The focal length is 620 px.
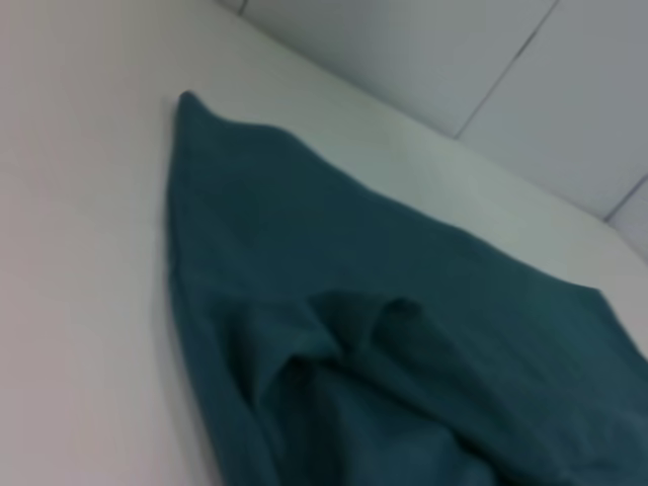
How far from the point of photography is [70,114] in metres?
0.384

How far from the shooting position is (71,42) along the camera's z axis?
0.469 metres

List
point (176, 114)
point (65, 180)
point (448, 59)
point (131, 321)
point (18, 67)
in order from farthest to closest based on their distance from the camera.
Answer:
point (448, 59)
point (176, 114)
point (18, 67)
point (65, 180)
point (131, 321)

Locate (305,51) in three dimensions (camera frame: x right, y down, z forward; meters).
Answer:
(-0.016, -0.271, 0.852)

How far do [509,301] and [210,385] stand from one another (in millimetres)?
360

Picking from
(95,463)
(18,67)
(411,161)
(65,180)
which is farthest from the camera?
(411,161)

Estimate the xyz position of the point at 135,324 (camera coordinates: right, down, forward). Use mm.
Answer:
(-80, 34, 271)

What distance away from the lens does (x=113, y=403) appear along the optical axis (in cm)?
23.3

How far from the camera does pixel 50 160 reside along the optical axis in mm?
335

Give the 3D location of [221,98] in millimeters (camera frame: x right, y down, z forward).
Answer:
(-85, -133, 551)

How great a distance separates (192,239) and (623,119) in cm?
90.6

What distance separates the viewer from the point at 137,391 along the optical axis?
243mm

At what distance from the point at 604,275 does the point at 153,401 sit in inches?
28.93

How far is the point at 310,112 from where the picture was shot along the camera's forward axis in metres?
0.667

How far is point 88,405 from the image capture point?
0.741 ft

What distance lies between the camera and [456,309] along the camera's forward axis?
472 millimetres

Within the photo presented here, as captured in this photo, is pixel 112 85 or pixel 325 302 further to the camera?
pixel 112 85

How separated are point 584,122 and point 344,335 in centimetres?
83.0

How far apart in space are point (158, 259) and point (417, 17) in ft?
2.153

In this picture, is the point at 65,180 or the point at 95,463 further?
the point at 65,180

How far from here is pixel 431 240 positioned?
562 millimetres

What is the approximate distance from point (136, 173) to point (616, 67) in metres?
0.843

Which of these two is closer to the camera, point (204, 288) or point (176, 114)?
point (204, 288)
